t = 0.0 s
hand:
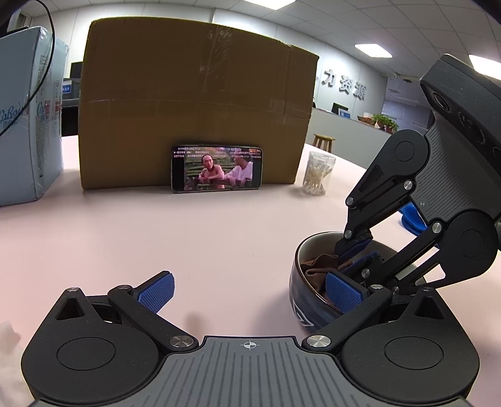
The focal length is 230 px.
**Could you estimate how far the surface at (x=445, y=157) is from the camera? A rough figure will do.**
0.12 metres

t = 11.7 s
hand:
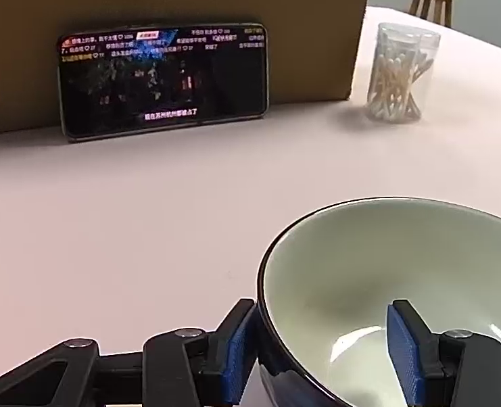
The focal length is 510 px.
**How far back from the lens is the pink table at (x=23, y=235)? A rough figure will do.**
0.25 metres

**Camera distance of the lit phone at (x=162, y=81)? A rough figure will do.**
0.36 metres

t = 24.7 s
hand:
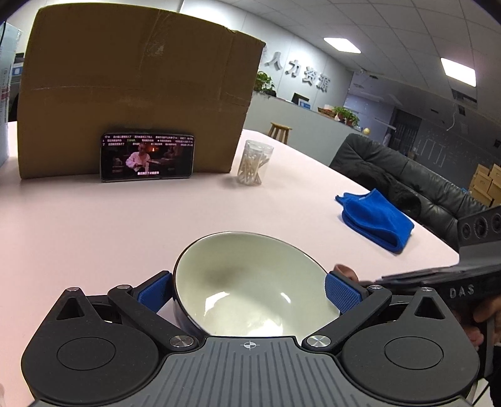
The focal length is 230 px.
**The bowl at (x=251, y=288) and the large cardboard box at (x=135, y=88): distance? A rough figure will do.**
0.33 metres

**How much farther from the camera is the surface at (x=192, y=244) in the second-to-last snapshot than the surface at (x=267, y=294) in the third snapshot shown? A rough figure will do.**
0.07 metres

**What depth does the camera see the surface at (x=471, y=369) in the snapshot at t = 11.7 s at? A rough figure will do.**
0.08 metres

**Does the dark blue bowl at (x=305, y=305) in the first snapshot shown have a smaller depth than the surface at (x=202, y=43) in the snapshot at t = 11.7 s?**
yep

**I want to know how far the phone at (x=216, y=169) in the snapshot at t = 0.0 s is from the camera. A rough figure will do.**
0.38 metres

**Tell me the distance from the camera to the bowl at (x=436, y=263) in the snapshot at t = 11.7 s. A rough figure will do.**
0.18 metres

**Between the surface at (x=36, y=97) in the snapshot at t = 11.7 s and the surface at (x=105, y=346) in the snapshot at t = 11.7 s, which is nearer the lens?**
the surface at (x=105, y=346) in the snapshot at t = 11.7 s

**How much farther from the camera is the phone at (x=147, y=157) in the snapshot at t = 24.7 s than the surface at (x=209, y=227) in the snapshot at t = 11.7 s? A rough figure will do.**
0.08 metres

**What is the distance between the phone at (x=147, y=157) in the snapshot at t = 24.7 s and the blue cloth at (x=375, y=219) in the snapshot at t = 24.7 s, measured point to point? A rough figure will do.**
0.44 metres

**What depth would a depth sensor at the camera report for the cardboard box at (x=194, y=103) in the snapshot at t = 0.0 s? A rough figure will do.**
0.33 metres

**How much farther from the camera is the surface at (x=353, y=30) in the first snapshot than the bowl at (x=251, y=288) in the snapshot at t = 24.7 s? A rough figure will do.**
2.53 metres

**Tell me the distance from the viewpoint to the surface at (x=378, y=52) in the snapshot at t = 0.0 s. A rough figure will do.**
3.28 metres

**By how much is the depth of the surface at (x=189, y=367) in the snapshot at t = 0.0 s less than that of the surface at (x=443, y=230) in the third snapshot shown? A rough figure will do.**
1.18 metres

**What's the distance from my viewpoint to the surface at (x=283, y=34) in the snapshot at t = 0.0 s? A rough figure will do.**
3.40 metres

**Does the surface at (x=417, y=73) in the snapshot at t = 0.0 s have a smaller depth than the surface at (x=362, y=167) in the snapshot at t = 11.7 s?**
nope

